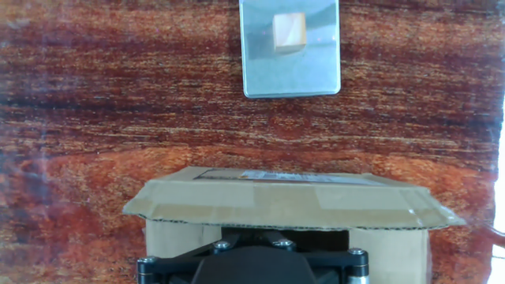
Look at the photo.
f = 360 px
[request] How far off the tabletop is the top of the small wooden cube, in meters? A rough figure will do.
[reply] It reaches 0.05 m.
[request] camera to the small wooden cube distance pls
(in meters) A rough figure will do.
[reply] 0.35 m or so.
